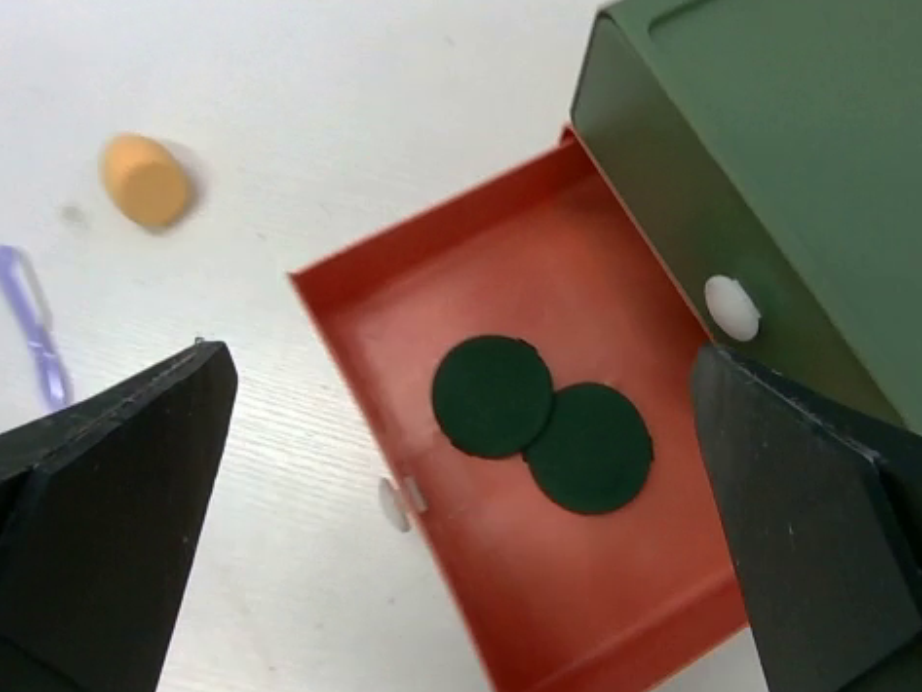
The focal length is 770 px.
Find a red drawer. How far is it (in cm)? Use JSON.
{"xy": [513, 244], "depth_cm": 35.0}
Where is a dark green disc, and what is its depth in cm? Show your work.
Pixel: (494, 396)
Edges: (493, 336), (493, 459)
Apparent size = 459 - 336 = 123 px
Real size ≈ 5.2 cm
Distance = focal length × real size / apparent size = 770 × 5.2 / 123 = 32.6 cm
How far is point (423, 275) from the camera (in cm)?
34.6
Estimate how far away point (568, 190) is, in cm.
35.6
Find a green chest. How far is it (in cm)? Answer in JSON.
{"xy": [854, 176], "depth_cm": 21.2}
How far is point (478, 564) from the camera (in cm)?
31.0
